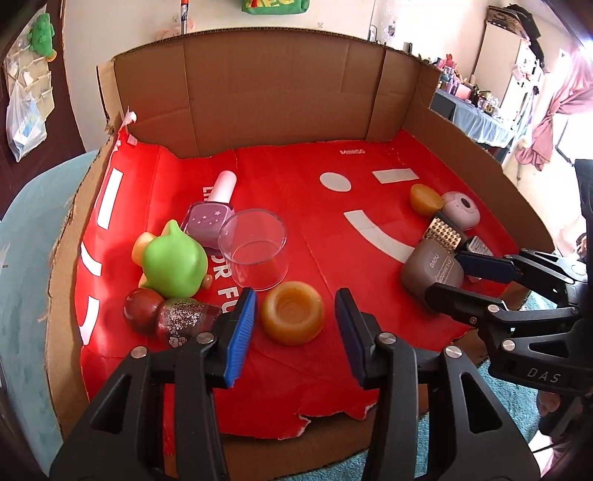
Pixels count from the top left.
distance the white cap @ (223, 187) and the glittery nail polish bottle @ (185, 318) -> Somewhere around 11.1 centimeters.
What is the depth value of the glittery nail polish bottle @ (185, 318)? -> Estimated at 9.4 centimeters.
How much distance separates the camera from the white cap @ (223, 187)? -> Its depth is about 17.2 centimeters.
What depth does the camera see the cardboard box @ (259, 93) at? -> The cardboard box @ (259, 93) sits about 19.3 centimeters away.
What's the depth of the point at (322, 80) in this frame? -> The depth is 20.0 centimeters.
